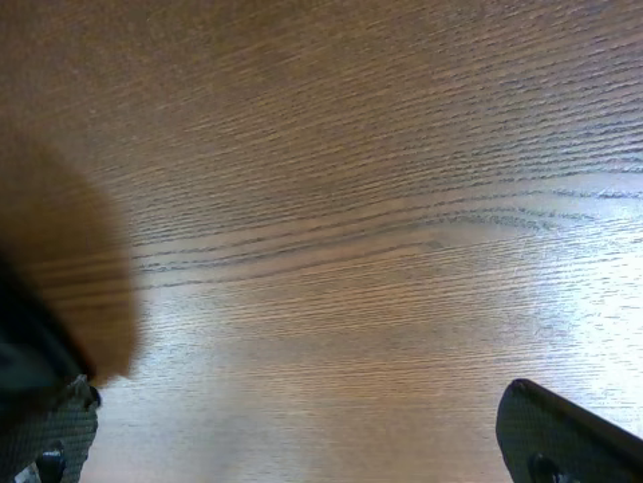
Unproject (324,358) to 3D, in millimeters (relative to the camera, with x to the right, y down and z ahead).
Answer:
(2, 67, 250)

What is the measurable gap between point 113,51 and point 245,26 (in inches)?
2.44

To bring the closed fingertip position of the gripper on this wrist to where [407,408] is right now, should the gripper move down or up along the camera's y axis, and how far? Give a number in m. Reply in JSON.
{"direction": "down", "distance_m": 0.063}

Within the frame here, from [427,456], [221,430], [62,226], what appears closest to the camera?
[62,226]

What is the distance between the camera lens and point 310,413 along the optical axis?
0.276 metres

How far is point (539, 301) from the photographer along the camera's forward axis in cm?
20.8

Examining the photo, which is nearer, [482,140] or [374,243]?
[482,140]

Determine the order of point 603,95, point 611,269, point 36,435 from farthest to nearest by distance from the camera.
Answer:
point 611,269 > point 603,95 > point 36,435

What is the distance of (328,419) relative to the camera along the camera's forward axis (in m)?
0.275

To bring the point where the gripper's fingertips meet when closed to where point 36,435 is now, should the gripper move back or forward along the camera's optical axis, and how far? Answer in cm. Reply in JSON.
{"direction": "back", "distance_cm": 2.3}

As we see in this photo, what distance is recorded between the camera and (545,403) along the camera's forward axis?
0.082 m

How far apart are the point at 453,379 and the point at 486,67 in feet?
0.524

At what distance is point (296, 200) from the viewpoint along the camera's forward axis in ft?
0.667

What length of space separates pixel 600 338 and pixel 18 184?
309 mm

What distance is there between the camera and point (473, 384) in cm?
24.1

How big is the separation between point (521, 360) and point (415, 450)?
95mm

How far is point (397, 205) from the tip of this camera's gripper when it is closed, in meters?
0.120

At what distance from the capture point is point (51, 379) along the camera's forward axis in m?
0.269

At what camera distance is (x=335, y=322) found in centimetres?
23.5

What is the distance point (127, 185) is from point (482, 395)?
0.220 metres

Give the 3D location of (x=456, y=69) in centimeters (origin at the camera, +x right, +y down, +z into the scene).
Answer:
(5.0, -6.5, 16.5)

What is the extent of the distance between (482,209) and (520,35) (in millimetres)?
68

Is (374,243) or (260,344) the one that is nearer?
(374,243)

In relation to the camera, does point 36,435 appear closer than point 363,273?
Yes

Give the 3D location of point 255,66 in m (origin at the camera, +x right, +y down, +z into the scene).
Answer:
(-0.027, -0.072, 0.176)

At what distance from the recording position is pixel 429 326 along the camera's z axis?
0.226 m

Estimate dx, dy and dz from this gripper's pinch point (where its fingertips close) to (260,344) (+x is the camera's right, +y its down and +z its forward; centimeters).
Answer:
(-3.0, 2.5, 15.8)
